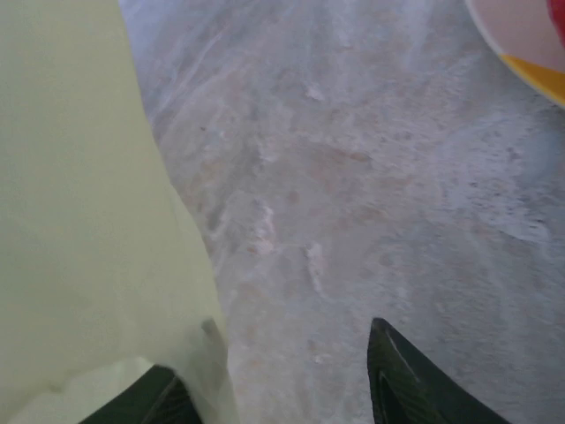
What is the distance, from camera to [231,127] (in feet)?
0.73

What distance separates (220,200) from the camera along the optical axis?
0.21m

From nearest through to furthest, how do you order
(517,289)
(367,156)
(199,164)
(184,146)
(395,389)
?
(395,389) < (517,289) < (367,156) < (199,164) < (184,146)

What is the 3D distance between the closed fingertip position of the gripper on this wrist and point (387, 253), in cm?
5.5

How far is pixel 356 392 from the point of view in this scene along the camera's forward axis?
4.85 inches

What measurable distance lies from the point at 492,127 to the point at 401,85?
4.5 cm

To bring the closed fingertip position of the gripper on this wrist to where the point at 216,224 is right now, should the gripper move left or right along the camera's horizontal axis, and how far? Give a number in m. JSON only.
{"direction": "left", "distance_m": 0.042}

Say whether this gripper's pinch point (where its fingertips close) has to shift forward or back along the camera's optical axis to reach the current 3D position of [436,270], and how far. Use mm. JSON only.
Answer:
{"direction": "forward", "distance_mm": 24}

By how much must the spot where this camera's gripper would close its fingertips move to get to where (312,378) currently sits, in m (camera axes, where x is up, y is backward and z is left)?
(-0.031, -0.041, -0.008)

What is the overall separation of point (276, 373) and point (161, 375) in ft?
0.30

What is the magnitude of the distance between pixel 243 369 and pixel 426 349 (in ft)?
0.28

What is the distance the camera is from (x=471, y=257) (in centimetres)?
11.3

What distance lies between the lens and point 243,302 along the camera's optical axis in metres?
0.17

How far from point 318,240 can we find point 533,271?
7.9 cm

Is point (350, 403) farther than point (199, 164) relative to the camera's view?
No

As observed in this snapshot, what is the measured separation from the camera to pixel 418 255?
0.406ft

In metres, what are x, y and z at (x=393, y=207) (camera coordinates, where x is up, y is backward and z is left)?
(0.002, -0.136, -0.042)

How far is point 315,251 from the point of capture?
0.15 metres

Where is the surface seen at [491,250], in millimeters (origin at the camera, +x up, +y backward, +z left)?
(-12, -110, -66)

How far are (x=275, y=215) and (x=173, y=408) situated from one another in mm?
118

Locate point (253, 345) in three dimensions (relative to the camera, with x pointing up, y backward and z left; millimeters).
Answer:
(-61, -159, 15)

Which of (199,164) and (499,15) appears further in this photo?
(199,164)

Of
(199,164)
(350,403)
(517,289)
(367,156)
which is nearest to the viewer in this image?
(517,289)

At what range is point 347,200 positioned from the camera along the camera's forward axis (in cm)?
15.0

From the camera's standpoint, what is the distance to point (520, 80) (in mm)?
119

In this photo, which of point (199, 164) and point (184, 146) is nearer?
point (199, 164)

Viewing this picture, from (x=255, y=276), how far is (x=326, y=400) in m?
0.07
